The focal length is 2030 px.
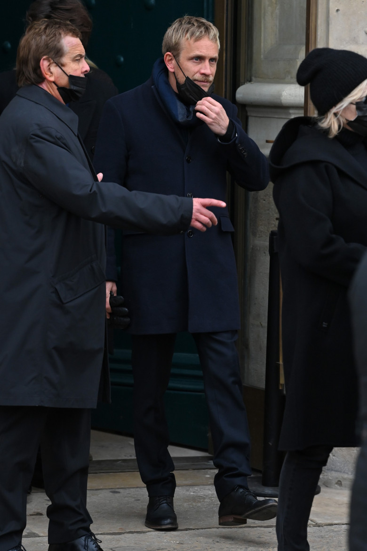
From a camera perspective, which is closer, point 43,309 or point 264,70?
point 43,309

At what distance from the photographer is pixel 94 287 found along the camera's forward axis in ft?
22.8

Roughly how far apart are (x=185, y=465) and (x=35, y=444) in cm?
334

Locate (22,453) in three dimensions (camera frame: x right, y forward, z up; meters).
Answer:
(-0.54, 6.82, -0.60)

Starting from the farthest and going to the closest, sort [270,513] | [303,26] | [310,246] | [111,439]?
[111,439]
[303,26]
[270,513]
[310,246]

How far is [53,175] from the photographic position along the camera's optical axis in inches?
257

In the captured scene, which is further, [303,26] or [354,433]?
[303,26]

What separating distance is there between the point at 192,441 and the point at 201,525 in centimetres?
243

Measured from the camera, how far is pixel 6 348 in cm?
668

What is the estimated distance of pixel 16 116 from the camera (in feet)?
22.3

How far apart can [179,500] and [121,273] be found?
1.16 m

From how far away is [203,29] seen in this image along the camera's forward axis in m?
8.26

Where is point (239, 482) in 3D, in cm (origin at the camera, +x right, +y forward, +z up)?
(22, 818, -83)

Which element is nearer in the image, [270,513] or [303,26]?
[270,513]

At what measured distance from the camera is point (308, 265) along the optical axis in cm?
632

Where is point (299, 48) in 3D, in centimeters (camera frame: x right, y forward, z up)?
(56, 973, 109)

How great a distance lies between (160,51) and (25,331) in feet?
14.0

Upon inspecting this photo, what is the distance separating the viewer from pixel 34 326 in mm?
6691

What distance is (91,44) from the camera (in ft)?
37.1

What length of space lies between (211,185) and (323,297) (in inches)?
83.3

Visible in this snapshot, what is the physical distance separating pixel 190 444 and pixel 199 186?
2.76m

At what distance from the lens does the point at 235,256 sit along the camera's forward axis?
995cm

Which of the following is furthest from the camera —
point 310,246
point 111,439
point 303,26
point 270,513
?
point 111,439
